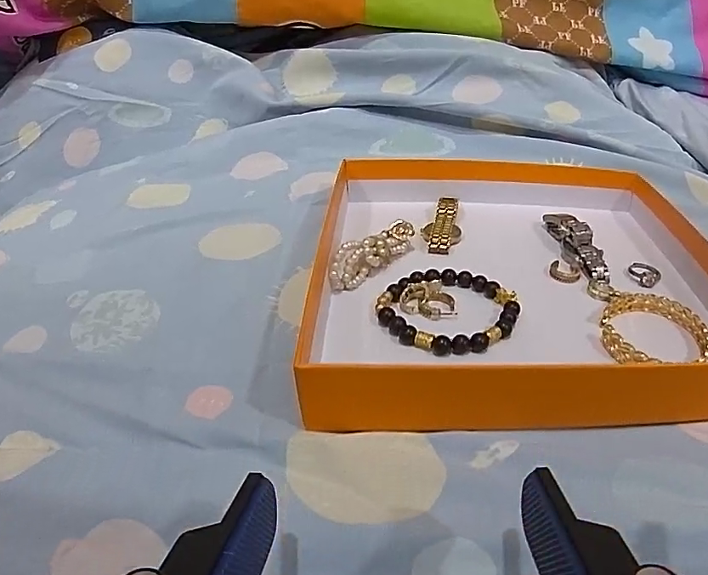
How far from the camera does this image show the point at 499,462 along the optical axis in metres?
0.167

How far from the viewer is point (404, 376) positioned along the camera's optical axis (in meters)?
0.167

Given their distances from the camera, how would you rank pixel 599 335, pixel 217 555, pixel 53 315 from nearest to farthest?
pixel 217 555, pixel 599 335, pixel 53 315

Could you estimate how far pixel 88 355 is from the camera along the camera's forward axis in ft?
0.747

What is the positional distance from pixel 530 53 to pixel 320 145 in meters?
0.274

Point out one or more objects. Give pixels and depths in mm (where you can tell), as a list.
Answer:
- small ring (642, 276)
- silver watch (579, 241): 275 mm
- gold chain bracelet (655, 328)
- gold watch (444, 226): 301 mm
- orange tray (549, 396): 168 mm
- duvet (99, 344): 236 mm

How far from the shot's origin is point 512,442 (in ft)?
0.571

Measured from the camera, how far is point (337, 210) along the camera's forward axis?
297 mm

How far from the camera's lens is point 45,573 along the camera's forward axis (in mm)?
133

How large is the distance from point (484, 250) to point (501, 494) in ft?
0.533

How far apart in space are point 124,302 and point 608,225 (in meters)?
0.299

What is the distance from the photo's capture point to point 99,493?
16.3 centimetres

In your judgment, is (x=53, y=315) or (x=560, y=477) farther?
(x=53, y=315)

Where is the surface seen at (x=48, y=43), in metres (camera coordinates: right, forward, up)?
(-0.372, 0.505, 0.302)

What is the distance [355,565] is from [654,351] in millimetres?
165

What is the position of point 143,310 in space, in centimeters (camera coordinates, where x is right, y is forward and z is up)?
(-10.9, 25.6, -1.0)

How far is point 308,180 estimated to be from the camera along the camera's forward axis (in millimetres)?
380

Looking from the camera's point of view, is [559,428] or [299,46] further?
[299,46]
